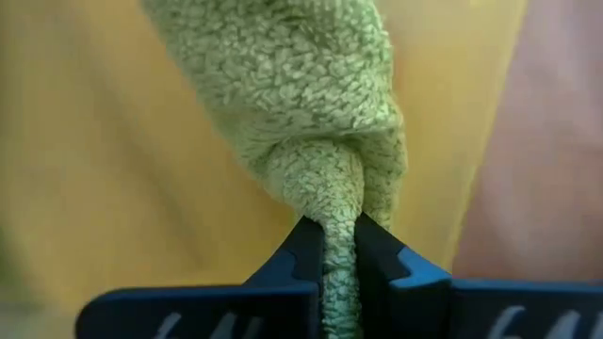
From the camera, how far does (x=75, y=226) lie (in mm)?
151

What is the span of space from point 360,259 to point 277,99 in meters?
0.05

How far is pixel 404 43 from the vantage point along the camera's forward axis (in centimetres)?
12.6

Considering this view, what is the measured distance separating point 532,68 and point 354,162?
0.09 meters

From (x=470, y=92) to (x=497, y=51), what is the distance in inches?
0.75

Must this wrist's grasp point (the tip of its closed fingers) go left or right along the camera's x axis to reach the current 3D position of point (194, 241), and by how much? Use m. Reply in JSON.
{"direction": "left", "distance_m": 0.063}

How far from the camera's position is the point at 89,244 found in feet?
0.50

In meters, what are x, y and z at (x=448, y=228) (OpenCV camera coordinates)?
(0.067, 0.026, 0.139)

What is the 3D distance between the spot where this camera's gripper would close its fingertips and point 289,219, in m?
0.04

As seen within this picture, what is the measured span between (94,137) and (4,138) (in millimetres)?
44

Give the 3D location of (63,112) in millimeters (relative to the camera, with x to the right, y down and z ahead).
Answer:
(-111, -27, 140)

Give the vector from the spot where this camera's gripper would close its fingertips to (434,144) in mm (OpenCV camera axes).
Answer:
(47, -30, 24)

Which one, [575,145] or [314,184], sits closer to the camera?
[314,184]

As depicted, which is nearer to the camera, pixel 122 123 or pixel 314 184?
pixel 314 184

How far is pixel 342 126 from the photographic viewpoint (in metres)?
0.09

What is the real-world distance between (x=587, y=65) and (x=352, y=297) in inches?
5.29

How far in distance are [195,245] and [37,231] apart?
3.25 inches

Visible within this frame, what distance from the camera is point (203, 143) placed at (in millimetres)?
139

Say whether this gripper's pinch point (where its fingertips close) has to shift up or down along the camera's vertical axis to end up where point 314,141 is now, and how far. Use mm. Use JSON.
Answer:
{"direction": "up", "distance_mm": 28}

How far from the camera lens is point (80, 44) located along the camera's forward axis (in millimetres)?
133

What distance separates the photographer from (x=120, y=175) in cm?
14.5

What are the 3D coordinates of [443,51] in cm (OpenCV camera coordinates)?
(5.8, -4.9, 12.6)

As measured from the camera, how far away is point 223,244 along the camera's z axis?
0.15 metres

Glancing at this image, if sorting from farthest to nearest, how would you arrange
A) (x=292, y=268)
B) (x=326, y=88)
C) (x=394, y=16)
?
(x=394, y=16) → (x=326, y=88) → (x=292, y=268)

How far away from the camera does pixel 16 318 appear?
0.16m

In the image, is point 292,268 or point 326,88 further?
point 326,88

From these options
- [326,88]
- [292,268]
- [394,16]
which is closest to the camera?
[292,268]
